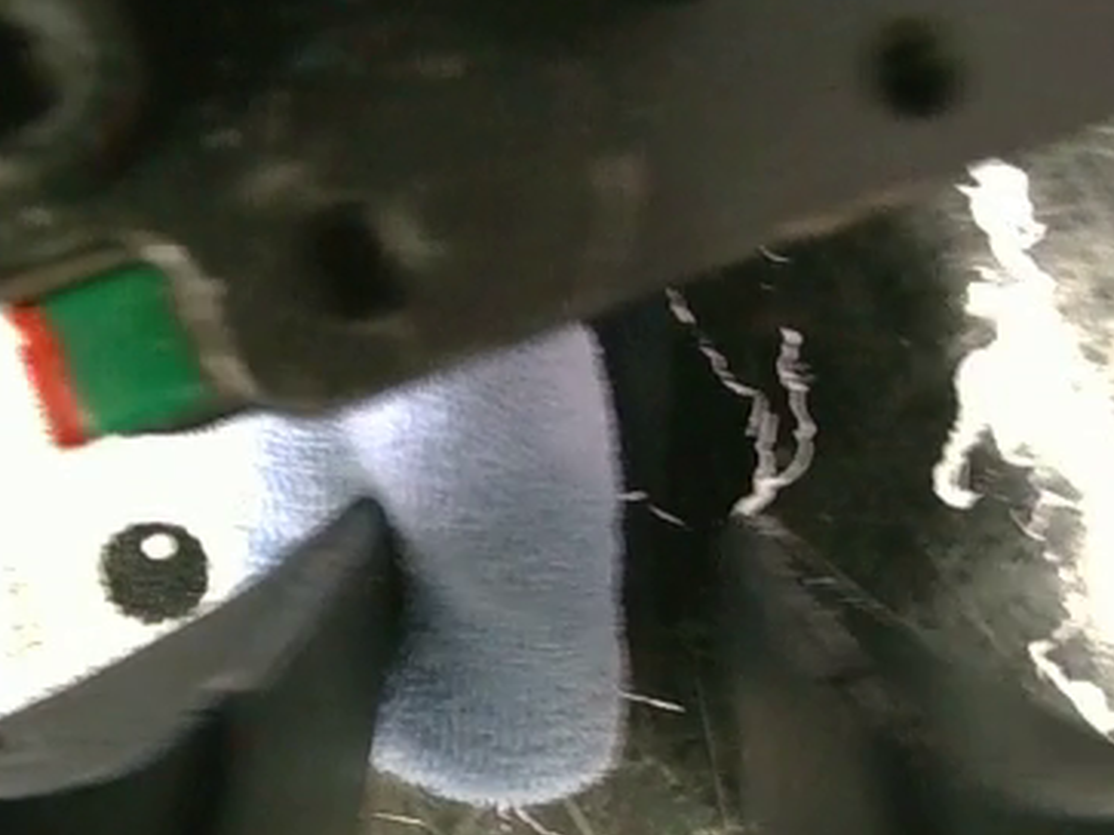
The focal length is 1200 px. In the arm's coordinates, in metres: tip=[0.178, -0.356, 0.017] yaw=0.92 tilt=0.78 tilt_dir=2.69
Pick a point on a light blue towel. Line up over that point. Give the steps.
Light blue towel: pixel (489, 458)
Spot straight below the gripper: (556, 547)
Gap right in the picture ≈ -0.005 m
Gap up in the picture ≈ 0.014 m
Picture right, in the arm's axes = (cos(yaw), sin(yaw)) = (cos(0.92), sin(0.92)) = (0.606, 0.796)
Picture up, in the arm's axes = (-sin(yaw), cos(yaw)) = (-0.796, 0.606)
Move = gap right × picture right + gap up × picture up = -0.005 × (0.606, 0.796) + 0.014 × (-0.796, 0.606) = (-0.014, 0.005) m
Target = tip + move = (0.178, -0.356) + (-0.014, 0.005) = (0.164, -0.351) m
Distance to move = √((-0.014)² + 0.005²) = 0.015 m
Lined up before the move (within 0.02 m)? 0.015 < 0.02, so yes
